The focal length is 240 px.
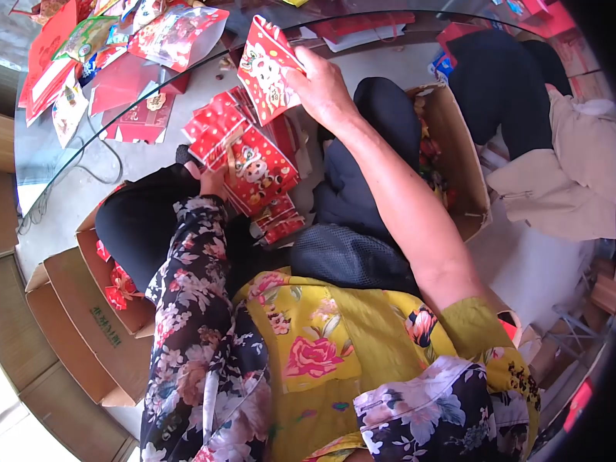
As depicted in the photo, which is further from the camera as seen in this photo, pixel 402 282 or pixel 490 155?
pixel 490 155

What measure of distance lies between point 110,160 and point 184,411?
1001mm

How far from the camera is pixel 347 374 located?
7.90 inches

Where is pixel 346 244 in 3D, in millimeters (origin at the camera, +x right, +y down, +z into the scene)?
(53, 19, 323)

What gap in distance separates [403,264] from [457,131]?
1.583 feet

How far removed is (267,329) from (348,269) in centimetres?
13.7

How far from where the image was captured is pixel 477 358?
0.163 m

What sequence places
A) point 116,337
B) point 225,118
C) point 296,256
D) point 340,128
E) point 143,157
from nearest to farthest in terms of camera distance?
point 340,128 → point 296,256 → point 225,118 → point 116,337 → point 143,157

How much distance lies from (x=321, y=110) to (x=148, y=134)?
79.0 cm

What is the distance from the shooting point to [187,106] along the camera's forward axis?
2.246 feet

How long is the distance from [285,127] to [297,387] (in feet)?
1.909

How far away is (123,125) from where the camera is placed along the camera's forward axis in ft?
2.186

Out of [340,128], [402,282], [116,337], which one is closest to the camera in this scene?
[340,128]

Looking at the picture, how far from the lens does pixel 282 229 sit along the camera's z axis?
30.86 inches

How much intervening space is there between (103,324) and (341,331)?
0.730m

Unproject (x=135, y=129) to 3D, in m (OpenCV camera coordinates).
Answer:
(-0.658, -0.397, 0.676)

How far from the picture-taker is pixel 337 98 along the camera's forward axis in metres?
0.234

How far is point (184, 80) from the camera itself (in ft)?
2.106

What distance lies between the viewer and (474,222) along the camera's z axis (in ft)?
2.157

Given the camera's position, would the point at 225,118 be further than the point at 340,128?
Yes

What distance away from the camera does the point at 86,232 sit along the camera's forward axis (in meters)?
0.462

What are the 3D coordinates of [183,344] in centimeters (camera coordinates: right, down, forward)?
(-12.8, 12.4, 20.6)
